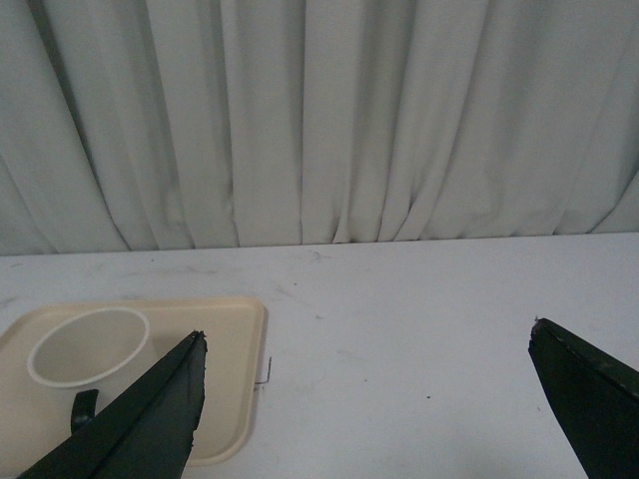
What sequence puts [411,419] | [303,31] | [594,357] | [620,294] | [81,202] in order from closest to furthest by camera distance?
[594,357] < [411,419] < [303,31] < [620,294] < [81,202]

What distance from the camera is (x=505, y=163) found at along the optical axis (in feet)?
1.889

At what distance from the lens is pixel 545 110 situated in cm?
52.7

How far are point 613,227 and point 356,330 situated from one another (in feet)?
1.657

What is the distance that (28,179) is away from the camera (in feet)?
1.770

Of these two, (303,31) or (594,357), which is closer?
(594,357)

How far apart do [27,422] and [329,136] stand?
0.449m

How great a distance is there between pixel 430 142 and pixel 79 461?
1.780ft

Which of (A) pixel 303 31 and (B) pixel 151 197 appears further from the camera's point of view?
(B) pixel 151 197

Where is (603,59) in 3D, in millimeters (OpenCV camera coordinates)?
(354, -231, 491)

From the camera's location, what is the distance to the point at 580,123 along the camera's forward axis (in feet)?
1.770

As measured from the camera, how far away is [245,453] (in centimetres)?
34.7

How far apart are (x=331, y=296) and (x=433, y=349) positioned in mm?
150

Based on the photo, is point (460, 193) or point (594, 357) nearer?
point (594, 357)

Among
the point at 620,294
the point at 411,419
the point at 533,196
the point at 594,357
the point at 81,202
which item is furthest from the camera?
the point at 533,196

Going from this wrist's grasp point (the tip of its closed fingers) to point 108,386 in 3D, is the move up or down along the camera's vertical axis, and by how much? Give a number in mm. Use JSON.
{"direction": "down", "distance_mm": 87}

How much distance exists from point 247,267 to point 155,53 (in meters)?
0.305

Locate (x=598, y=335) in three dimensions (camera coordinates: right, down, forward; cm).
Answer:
(32.7, 10.7, 46.2)

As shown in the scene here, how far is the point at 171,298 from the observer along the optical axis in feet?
1.688

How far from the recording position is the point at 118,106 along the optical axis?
475 millimetres

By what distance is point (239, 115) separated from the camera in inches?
19.38

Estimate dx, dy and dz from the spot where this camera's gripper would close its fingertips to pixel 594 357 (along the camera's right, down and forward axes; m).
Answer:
(0.048, 0.001, -0.020)

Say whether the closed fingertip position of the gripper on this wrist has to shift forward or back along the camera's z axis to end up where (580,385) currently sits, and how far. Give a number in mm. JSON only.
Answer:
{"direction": "back", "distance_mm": 18}

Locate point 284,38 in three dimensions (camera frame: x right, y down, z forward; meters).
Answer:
(-0.042, -0.240, 0.461)

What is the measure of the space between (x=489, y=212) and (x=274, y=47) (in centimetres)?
40.3

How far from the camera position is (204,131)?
0.506 metres

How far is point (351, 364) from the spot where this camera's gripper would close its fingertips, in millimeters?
351
